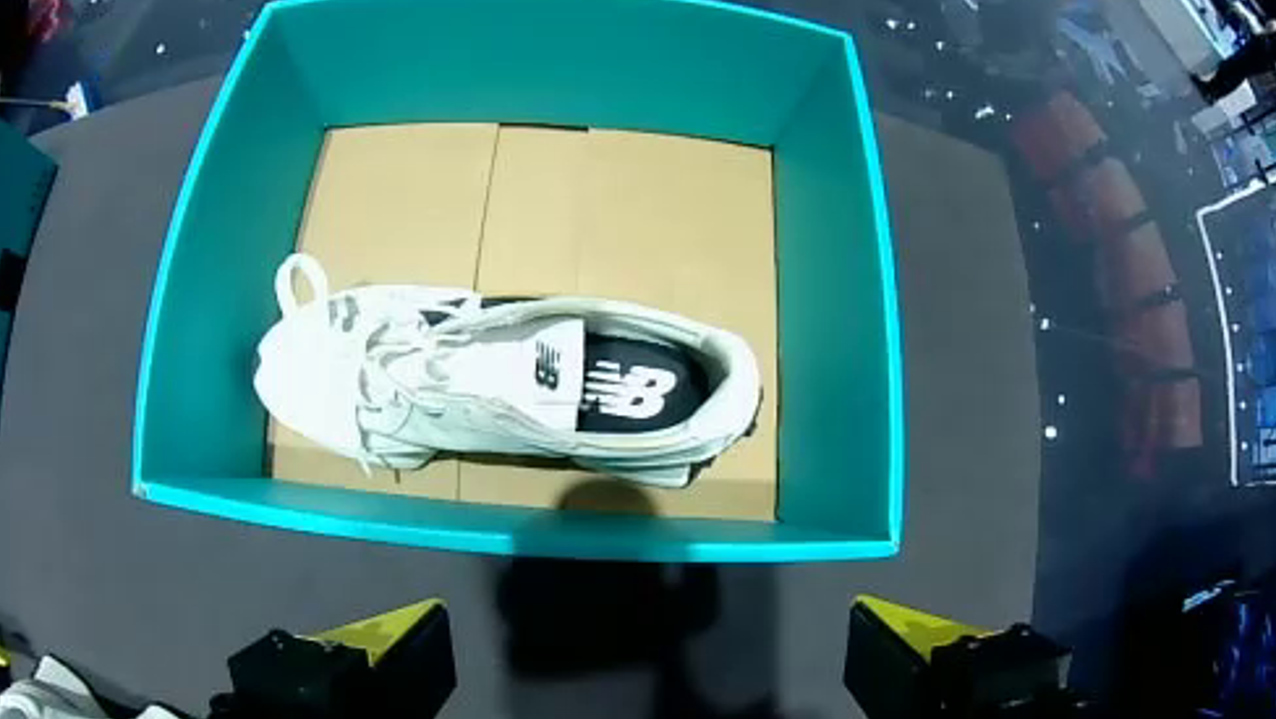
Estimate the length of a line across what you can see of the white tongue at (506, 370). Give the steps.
True size ≈ 6.3 cm
Endpoints: (451, 367), (582, 376)
Size in the image = sqrt((582 - 451)^2 + (376 - 367)^2) = 131 px
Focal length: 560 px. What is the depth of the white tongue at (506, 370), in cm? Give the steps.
Distance from the camera = focal length * true size / size in the image = 560 * 6.3 / 131 = 26.9 cm
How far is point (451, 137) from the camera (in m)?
0.355
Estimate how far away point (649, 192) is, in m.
0.374
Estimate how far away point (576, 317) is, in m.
0.265
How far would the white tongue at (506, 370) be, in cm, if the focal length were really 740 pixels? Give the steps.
Distance from the camera = focal length * true size / size in the image = 740 * 6.3 / 131 = 35.6 cm
